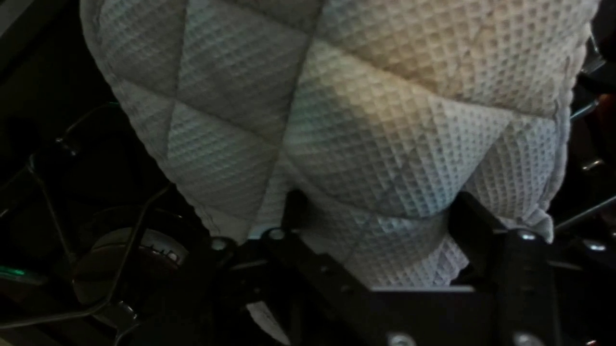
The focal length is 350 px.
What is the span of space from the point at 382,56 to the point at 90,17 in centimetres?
11.6

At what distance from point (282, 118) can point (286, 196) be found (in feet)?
0.114

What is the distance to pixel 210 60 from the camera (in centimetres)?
13.7

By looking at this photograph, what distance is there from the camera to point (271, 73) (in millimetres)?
135

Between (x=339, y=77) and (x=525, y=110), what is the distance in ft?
0.248

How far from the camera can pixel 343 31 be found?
12.4 cm

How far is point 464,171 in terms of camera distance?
14.0cm

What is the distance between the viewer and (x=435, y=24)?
0.395 feet

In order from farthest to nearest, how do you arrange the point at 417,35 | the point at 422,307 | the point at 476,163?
1. the point at 476,163
2. the point at 417,35
3. the point at 422,307

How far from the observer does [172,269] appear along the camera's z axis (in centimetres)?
26.7

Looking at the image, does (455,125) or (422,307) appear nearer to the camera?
(422,307)

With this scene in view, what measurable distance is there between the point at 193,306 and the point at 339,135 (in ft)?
0.251

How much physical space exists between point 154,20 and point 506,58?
0.131 meters

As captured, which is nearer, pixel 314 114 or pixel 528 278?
pixel 528 278

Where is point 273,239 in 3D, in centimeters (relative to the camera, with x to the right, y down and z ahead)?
(-1.2, 2.2, 11.7)

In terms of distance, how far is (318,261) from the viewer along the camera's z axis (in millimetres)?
98

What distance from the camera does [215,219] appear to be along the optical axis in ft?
0.566

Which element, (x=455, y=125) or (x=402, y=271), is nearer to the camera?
(x=455, y=125)

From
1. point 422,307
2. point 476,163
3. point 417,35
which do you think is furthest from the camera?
point 476,163

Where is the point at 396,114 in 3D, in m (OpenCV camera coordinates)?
(0.031, -0.022, 0.127)

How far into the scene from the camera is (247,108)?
14.3 cm

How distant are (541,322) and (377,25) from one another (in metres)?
0.098

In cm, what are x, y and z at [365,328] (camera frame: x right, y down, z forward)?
(1.1, 3.2, 7.2)
